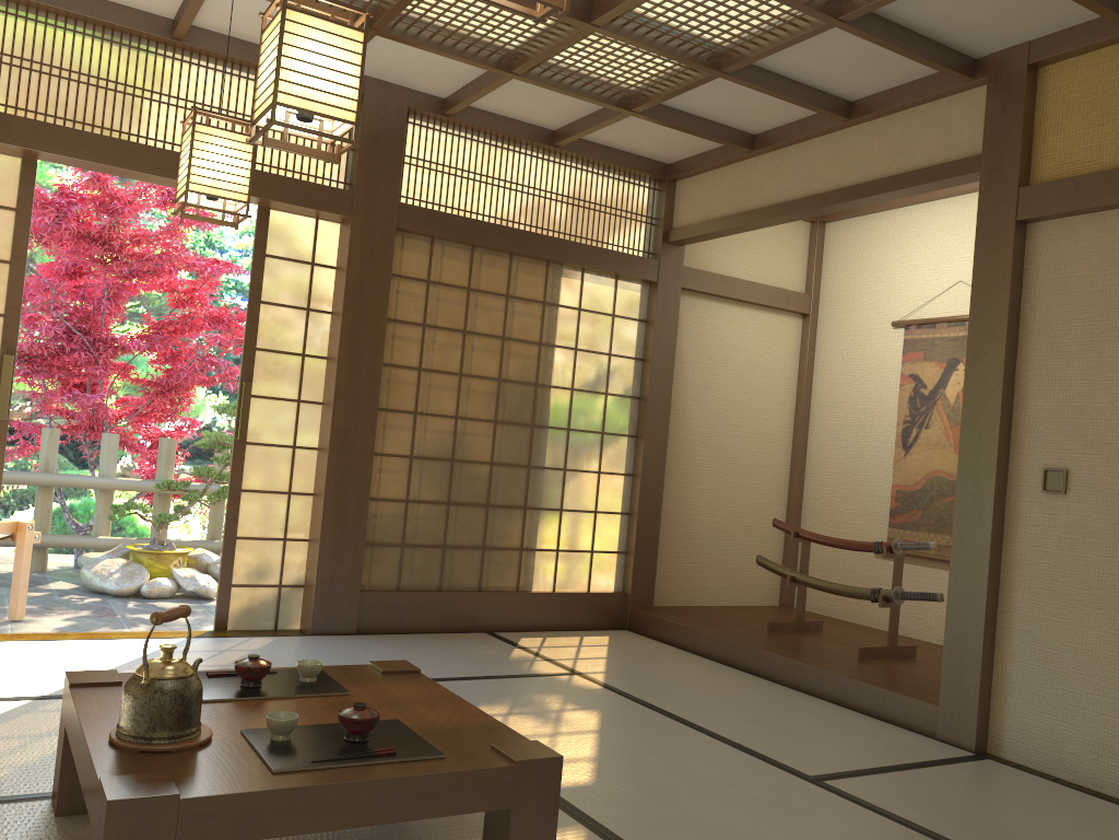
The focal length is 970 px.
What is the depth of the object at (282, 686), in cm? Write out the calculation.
Edges: (202, 695), (346, 688)
Actual size ≈ 41.0 cm
Size in the image = √((346 − 202)² + (695 − 688)²) = 144 px
Depth = focal length × actual size ÷ size in the image = 970 × 41.0 ÷ 144 = 276.2 cm
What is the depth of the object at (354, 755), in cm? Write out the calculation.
Edges: (312, 759), (395, 752)
Actual size ≈ 18.8 cm
Size in the image = √((395 − 312)² + (759 − 752)²) = 83 px
Depth = focal length × actual size ÷ size in the image = 970 × 18.8 ÷ 83 = 219.7 cm
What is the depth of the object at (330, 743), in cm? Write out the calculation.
Edges: (254, 751), (425, 739)
Actual size ≈ 40.2 cm
Size in the image = √((425 − 254)² + (751 − 739)²) = 171 px
Depth = focal length × actual size ÷ size in the image = 970 × 40.2 ÷ 171 = 228.0 cm
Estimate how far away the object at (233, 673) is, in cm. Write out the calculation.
Edges: (204, 674), (277, 671)
Actual size ≈ 20.9 cm
Size in the image = √((277 − 204)² + (674 − 671)²) = 73 px
Depth = focal length × actual size ÷ size in the image = 970 × 20.9 ÷ 73 = 277.7 cm
